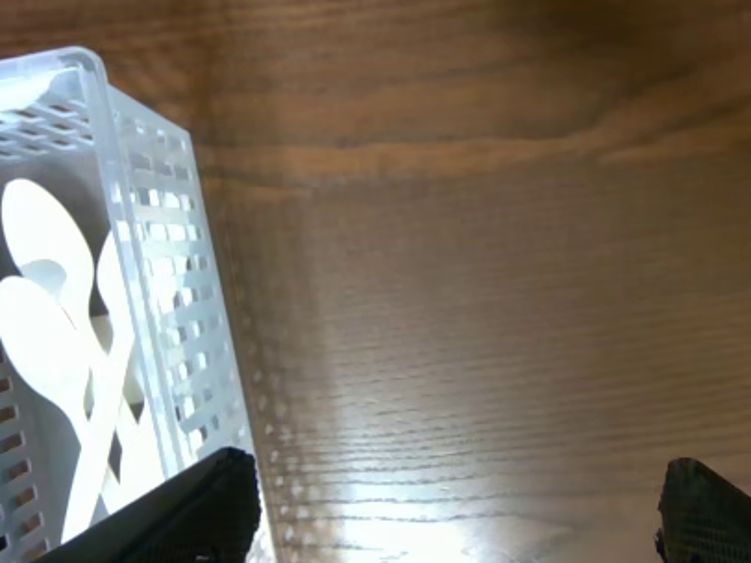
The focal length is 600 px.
### How far is the fingertip position from the basket seen at (147, 228)? (in inches) Just the number.
6.7

